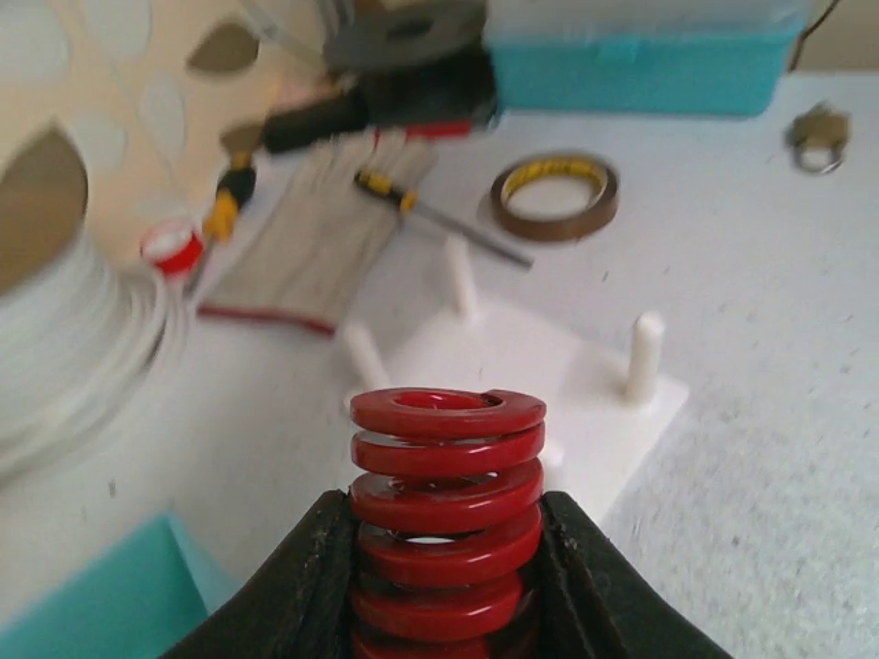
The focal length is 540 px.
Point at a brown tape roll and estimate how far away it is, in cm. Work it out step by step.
Position in the image: (587, 168)
Edge pixels: (491, 197), (617, 197)
Apparent size = 617 - 491 = 126 px
True size ≈ 9.9 cm
Distance = focal length · true size / apparent size = 540 · 9.9 / 126 = 42.4 cm
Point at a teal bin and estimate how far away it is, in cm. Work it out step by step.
Position in the image: (718, 67)
Edge pixels: (491, 56), (787, 62)
Apparent size = √((787 - 491)² + (62 - 56)²) = 296 px
True size ≈ 24.8 cm
Distance = focal length · true size / apparent size = 540 · 24.8 / 296 = 45.2 cm
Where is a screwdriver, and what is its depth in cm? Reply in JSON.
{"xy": [371, 181], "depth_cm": 45.1}
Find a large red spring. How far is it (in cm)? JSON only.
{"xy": [447, 497], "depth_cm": 8.0}
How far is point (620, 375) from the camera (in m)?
0.314
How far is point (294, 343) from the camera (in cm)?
38.6
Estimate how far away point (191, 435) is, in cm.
34.7
